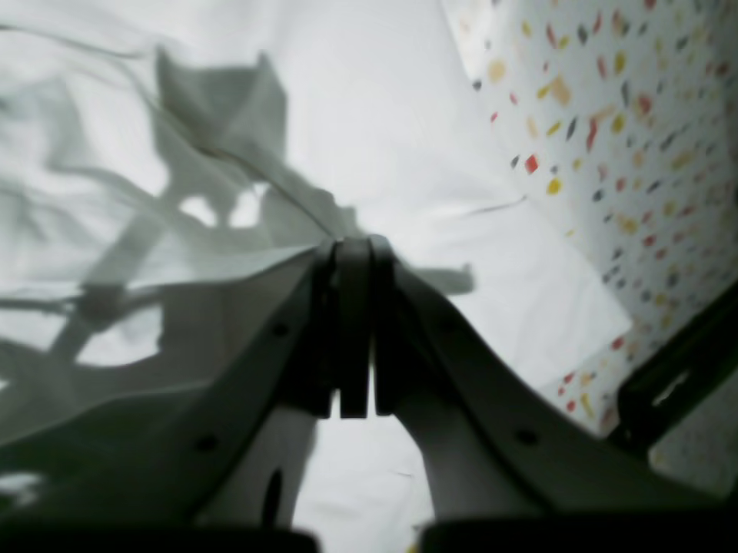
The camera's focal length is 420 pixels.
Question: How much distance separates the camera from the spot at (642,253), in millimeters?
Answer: About 323 millimeters

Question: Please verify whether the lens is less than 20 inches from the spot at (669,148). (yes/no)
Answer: Yes

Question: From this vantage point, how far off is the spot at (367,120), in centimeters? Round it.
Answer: About 20 centimeters

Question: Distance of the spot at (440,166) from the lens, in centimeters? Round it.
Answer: About 22 centimeters

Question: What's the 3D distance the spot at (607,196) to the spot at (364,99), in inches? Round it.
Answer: About 8 inches

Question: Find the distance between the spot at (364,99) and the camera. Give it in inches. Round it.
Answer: About 8 inches

